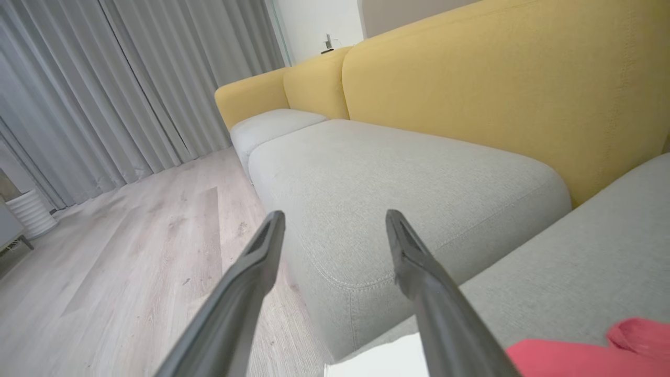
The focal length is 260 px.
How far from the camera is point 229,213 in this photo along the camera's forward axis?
4.841 feet

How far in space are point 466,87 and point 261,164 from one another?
0.737 meters

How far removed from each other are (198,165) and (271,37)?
1.698 meters

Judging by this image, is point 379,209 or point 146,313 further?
point 146,313

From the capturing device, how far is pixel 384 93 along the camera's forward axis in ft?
3.387

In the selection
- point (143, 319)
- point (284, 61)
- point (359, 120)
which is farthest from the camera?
point (284, 61)

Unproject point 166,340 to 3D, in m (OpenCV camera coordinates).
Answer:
(-0.534, 0.448, 0.792)

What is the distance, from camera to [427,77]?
2.609ft

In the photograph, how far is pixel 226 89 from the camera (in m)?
2.270

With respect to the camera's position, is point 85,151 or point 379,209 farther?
point 85,151

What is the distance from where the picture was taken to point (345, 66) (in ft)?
4.150

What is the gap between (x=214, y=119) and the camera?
2.971 meters

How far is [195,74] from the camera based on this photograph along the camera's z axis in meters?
2.746

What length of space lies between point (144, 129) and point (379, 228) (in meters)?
3.211

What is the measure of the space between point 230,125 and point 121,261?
1.470 metres

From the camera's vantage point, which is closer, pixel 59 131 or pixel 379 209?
pixel 379 209

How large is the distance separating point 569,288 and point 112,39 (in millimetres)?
3576

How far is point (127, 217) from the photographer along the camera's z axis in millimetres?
1871

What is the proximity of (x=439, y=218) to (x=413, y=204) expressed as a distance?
2.21 inches

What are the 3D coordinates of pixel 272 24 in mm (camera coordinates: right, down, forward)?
(-711, -2013, 2888)

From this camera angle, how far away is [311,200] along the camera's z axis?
607 mm

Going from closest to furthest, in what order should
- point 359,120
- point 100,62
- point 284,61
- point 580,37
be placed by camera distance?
point 580,37 < point 359,120 < point 100,62 < point 284,61

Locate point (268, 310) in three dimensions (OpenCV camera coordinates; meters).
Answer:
(-0.209, 0.352, 0.804)
